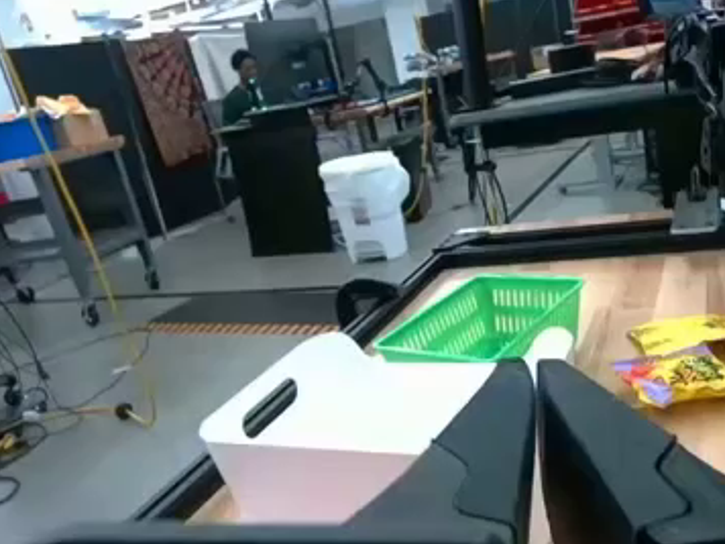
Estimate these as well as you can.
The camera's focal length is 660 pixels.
Question: Does pixel (330, 33) appear deeper in the image than pixel (469, 68)? Reply YES or NO.
Answer: YES

Question: Judging from the image, how far is pixel (330, 33) from pixel (469, 68)?
Answer: About 4.42 m, straight-line.

Question: Determine whether pixel (35, 400) is positioned at a distance of less than 2 m from the camera. Reply YES or NO.
Answer: NO

Question: Estimate how far from the lens pixel (113, 41) is.
Answer: Around 5.08 m.

Question: Pixel (467, 445): less than 0.032 m from camera? Reply YES or NO.
Answer: NO

